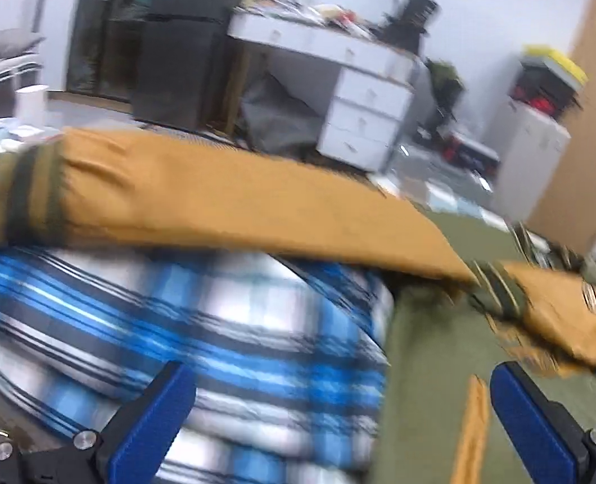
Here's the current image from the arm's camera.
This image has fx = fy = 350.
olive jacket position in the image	432,474
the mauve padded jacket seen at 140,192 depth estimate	no mauve padded jacket visible
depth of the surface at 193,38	1.49 metres
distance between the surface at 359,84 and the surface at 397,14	0.42 metres
